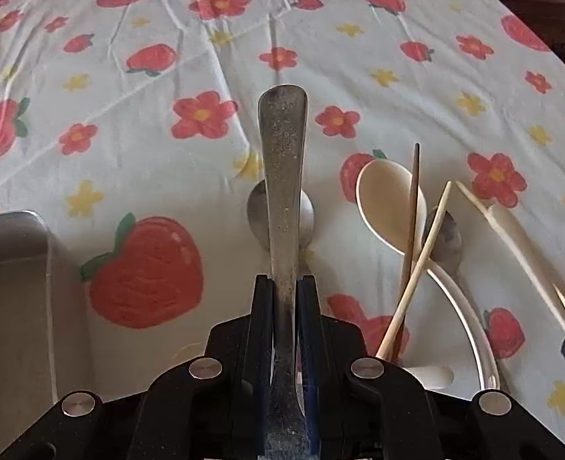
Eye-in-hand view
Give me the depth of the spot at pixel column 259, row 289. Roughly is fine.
The range from the camera to the spot at pixel column 259, row 289 is 12 centimetres.
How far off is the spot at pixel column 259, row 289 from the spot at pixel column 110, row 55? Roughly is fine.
A straight line from the spot at pixel column 110, row 55 to the spot at pixel column 259, row 289 would be 35 centimetres long.
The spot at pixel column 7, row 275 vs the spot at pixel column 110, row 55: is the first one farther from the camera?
no
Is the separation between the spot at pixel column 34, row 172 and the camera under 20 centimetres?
no
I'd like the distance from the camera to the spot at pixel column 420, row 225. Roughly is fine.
As far as I can tell, the spot at pixel column 420, row 225 is 26 centimetres from the camera.
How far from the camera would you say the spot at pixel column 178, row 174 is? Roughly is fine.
In camera coordinates, the spot at pixel column 178, row 174 has a depth of 29 centimetres.
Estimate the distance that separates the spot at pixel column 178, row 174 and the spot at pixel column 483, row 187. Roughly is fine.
As the crow flies, the spot at pixel column 178, row 174 to the spot at pixel column 483, row 187 is 23 centimetres.
